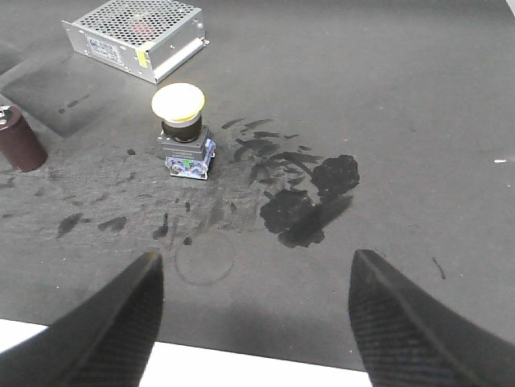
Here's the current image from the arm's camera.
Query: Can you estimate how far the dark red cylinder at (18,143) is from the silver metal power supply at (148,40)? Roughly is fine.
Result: Around 6 inches.
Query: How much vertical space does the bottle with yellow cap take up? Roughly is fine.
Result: Around 3 inches.
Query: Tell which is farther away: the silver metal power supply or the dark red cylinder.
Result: The silver metal power supply.
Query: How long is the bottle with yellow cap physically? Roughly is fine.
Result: Around 3 inches.
